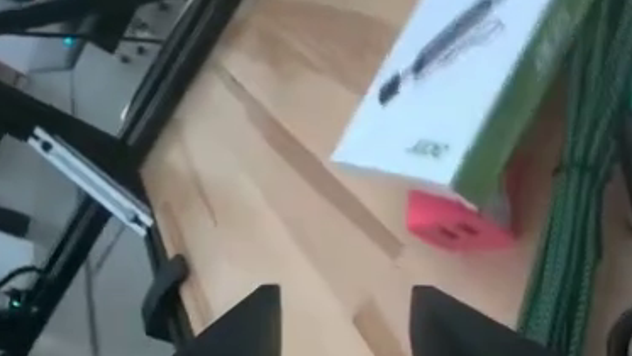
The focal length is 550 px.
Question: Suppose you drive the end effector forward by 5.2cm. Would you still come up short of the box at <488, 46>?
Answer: yes

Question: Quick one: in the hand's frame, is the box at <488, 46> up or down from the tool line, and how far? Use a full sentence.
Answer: For the arm to point straight at the box at <488, 46>, its up/down shift in the end effector's frame is 4.3cm up.

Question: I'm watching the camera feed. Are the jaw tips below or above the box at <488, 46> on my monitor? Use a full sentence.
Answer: The jaw tips appear below the box at <488, 46> in the frame.

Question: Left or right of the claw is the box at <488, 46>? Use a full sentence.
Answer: To center on the box at <488, 46>, the arm must translate right.

